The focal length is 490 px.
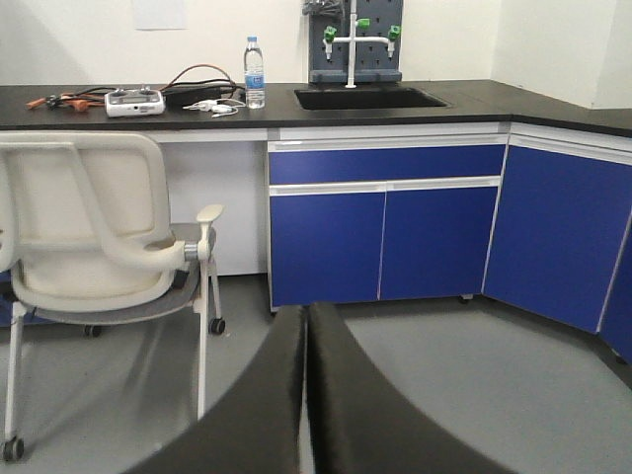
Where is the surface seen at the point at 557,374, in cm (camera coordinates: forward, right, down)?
(153.5, 78.7, 50.5)

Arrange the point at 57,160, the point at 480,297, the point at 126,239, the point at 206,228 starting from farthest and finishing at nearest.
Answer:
1. the point at 480,297
2. the point at 206,228
3. the point at 126,239
4. the point at 57,160

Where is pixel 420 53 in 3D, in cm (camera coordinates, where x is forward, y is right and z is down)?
(217.3, 50.7, -71.0)

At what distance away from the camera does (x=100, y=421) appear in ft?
4.481

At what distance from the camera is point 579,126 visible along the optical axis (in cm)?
145.2

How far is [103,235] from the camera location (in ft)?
3.311

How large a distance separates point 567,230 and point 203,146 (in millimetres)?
1278

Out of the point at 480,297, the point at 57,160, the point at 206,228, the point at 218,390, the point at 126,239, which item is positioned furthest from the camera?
the point at 480,297

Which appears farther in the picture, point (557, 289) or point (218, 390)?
point (557, 289)

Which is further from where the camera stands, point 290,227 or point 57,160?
point 290,227

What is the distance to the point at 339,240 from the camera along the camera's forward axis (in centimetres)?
166.8

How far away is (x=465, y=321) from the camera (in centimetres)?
179.6

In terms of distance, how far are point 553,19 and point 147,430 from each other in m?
1.903

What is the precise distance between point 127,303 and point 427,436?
1.149 metres

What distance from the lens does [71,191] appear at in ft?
3.222

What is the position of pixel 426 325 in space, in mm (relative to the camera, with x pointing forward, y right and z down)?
(1777, 438, 407)

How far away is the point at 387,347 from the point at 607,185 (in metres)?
0.846

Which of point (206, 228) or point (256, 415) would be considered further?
point (206, 228)

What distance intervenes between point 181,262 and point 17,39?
1441 mm

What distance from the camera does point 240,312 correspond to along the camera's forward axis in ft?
6.067

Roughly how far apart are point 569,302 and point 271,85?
1.389 metres

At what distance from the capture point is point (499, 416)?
1384 millimetres

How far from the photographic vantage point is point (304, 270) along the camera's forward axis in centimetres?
169.7
